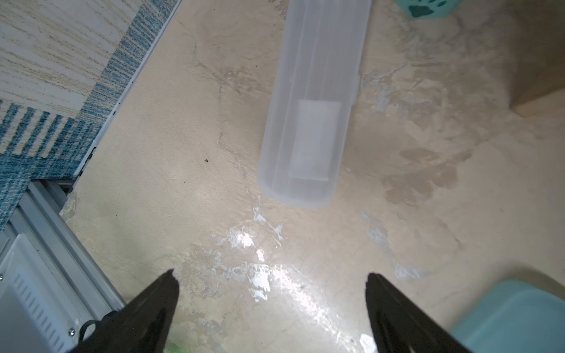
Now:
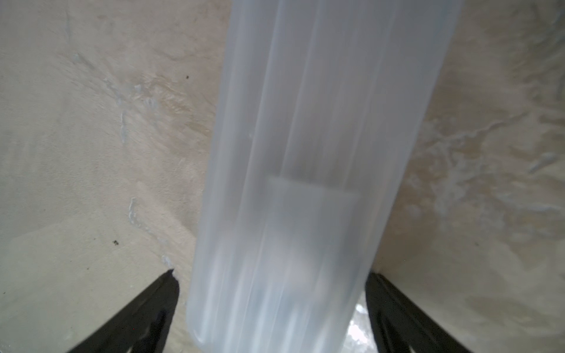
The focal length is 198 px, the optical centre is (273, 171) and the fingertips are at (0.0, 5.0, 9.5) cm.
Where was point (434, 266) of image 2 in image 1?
[382, 138]
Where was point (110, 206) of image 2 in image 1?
[205, 139]
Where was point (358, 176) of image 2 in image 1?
[337, 93]
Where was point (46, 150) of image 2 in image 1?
[170, 113]
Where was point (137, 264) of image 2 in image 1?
[219, 172]
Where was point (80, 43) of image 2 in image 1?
[200, 57]
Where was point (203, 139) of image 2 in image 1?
[263, 94]
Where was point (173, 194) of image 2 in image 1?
[245, 125]
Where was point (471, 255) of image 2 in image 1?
[397, 129]
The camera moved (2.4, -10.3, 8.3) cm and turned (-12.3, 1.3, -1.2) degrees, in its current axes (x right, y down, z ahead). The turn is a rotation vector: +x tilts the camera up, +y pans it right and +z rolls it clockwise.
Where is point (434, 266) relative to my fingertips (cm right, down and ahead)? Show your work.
Same point in image 1: (382, 138)
Lens distortion: small
With the camera's turn undone = (382, 138) rotated by (12.3, -1.3, 1.2) degrees = (384, 95)
Disparity in y = 95 - 266 = -171 px
Pixels from centre = 95 - 171 = -76 px
Depth = (focal length * move down - pixels from centre * move ahead) / disparity = (198 * (-10.3) - (-76) * 8.3) / (-171) = (-2039.4 - (-630.8)) / (-171) = -1408.6 / (-171) = 8.2 cm
Right of the camera ~ 6.8 cm
Down from the camera ~ 3.7 cm
From the fingertips = (right, down, depth) - fingertips = (6.8, 3.7, 8.2) - (0.0, 5.0, 9.5) = (6.8, -1.3, -1.3) cm
If I closed now, would that point be between the fingertips? no
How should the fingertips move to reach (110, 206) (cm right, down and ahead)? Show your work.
Same point in image 1: (205, 139)
Lens distortion: small
With the camera's turn undone = (205, 139) rotated by (12.3, -1.3, 1.2) degrees = (197, 91)
Disparity in y = 91 - 206 = -115 px
Pixels from centre = 91 - 171 = -80 px
Depth = (focal length * move down - pixels from centre * move ahead) / disparity = (198 * (-10.3) - (-80) * 8.3) / (-115) = (-2039.4 - (-664)) / (-115) = -1375.4 / (-115) = 12.0 cm
Right of the camera = (x - centre x) * depth / focal length = (110 - 273) * 12.0 / 198 = -9.9 cm
Down from the camera = (y - centre y) * depth / focal length = (206 - 171) * 12.0 / 198 = 2.1 cm
From the fingertips = (right, down, depth) - fingertips = (-9.9, 2.1, 12.0) - (0.0, 5.0, 9.5) = (-9.9, -2.9, 2.5) cm
If I closed now, would that point be between the fingertips? no
